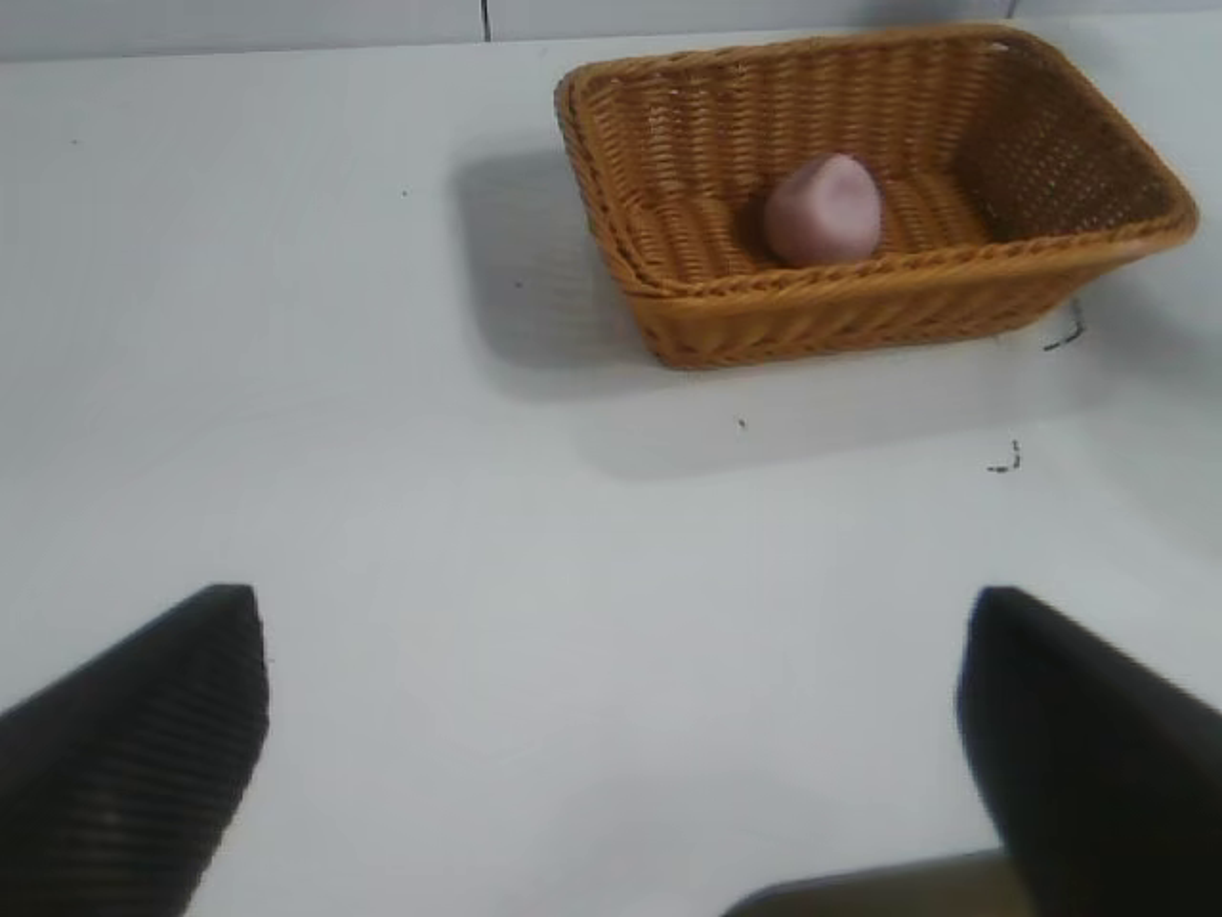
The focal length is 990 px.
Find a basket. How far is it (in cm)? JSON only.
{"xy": [1020, 186], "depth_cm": 50.5}
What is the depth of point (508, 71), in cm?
60.9
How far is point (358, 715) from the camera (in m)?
0.352
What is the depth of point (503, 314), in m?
0.479
